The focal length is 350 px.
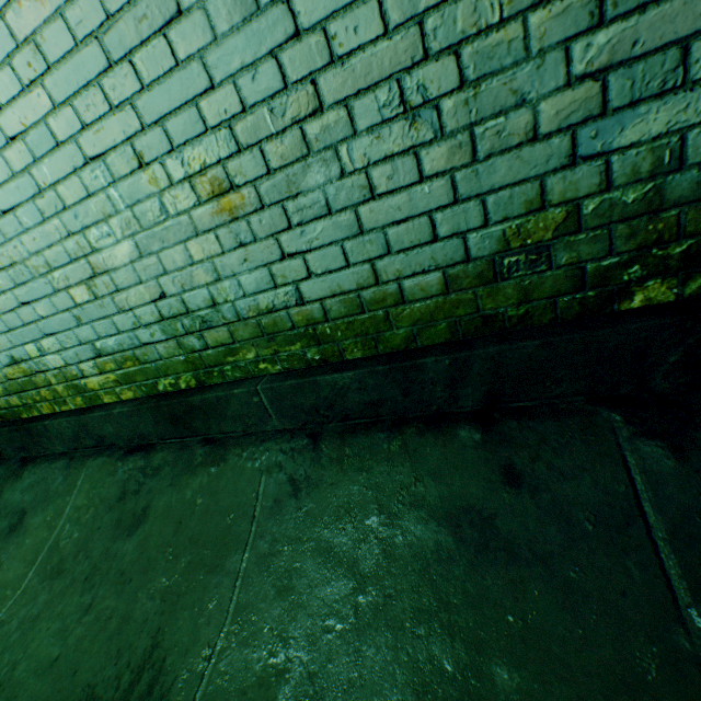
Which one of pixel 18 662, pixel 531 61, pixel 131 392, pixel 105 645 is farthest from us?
pixel 131 392

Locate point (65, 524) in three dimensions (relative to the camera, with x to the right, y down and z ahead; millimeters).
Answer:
(-1475, 898, 1812)

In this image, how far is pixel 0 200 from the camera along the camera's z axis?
1.54m

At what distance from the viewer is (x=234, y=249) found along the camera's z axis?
135 cm

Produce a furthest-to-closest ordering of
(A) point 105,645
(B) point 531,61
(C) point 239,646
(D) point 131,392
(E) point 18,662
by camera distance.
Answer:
1. (D) point 131,392
2. (E) point 18,662
3. (A) point 105,645
4. (C) point 239,646
5. (B) point 531,61

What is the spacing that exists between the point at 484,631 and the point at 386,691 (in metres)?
0.29

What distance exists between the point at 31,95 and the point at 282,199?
998mm

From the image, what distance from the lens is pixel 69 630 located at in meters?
1.37

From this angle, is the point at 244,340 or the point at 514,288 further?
the point at 244,340

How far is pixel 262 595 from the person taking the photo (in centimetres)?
118

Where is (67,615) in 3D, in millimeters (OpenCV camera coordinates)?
(-1158, 1082, 1434)

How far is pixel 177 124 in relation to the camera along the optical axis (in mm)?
1178

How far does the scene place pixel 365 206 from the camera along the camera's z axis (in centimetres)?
115

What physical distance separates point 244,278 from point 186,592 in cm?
120

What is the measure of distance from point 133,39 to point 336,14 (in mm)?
660

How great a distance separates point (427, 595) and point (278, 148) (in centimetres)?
142

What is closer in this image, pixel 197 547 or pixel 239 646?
pixel 239 646

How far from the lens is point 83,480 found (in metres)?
1.93

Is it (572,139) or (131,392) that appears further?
(131,392)

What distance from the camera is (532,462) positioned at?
42.1 inches

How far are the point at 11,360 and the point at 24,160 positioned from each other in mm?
1307

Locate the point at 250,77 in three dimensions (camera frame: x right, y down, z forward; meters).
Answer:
(-0.30, -0.82, 1.05)

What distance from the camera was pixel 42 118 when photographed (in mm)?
1294
